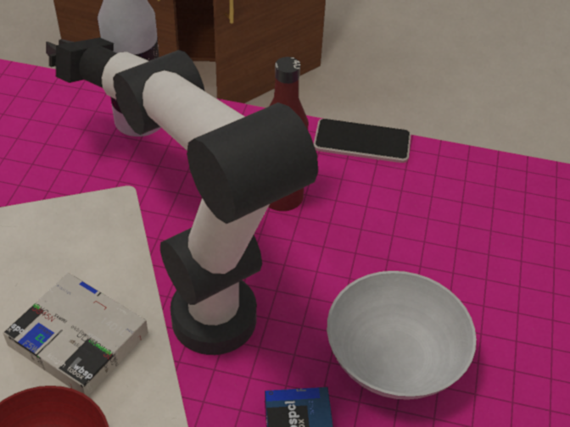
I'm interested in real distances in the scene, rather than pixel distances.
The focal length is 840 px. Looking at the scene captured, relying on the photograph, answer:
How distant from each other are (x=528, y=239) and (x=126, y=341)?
55.3 cm

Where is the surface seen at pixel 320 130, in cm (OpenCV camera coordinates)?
(5.3, -12.4, 126.2)

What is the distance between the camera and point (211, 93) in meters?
2.688

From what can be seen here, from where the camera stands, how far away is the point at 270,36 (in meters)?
2.538

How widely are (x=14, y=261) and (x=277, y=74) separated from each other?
1.363ft

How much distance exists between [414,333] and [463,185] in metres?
0.276

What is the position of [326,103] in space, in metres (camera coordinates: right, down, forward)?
(0.131, -0.350, 2.674)

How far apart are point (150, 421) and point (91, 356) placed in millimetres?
102

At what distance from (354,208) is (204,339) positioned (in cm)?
30.9

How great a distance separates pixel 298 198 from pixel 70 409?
415 millimetres

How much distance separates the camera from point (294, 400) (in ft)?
3.074

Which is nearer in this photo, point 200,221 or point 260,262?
point 200,221

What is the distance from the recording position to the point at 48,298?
101.5 centimetres

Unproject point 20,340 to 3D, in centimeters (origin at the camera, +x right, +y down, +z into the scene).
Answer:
(-30.5, 14.6, 97.5)

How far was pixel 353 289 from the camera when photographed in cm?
101.4

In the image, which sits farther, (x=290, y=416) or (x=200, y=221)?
(x=290, y=416)

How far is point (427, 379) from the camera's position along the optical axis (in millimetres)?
981

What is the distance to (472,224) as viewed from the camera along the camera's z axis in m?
1.158

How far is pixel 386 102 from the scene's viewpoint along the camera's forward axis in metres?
2.686

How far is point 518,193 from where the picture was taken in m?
1.200
